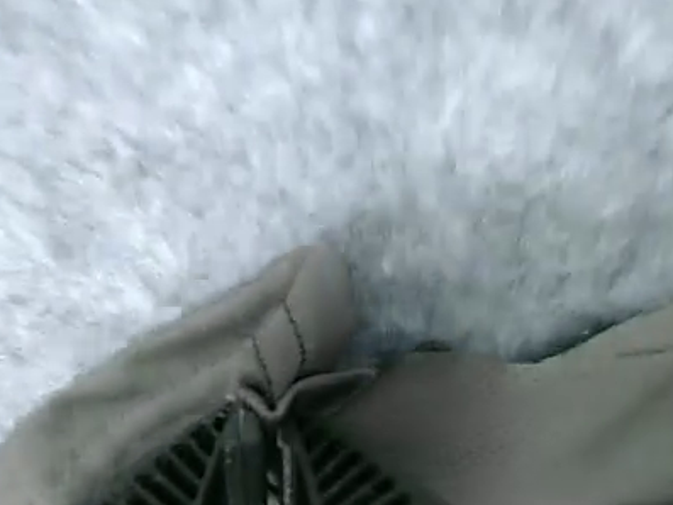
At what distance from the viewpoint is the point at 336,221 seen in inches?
5.74

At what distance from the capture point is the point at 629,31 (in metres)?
0.13

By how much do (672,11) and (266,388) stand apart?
9.2 centimetres

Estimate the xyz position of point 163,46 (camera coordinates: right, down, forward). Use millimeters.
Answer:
(-29, -35, 132)

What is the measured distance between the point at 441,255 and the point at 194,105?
54 millimetres

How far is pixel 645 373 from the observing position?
5.32 inches

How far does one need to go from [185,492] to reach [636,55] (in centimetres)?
10.2

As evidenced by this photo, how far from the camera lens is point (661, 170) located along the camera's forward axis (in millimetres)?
144

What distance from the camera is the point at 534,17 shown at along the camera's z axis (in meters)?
0.13

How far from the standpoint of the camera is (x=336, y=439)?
116mm

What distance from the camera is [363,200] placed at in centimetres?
14.4

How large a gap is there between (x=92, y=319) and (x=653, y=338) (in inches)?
4.14

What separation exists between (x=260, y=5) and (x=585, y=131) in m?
0.06

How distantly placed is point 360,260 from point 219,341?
33 mm

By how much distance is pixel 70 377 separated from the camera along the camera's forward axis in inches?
6.22

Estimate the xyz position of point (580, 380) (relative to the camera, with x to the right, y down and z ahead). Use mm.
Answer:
(43, 22, 136)

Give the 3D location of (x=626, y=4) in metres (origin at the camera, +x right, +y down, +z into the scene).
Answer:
(0.047, -0.040, 0.132)

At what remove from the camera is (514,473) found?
0.456 feet
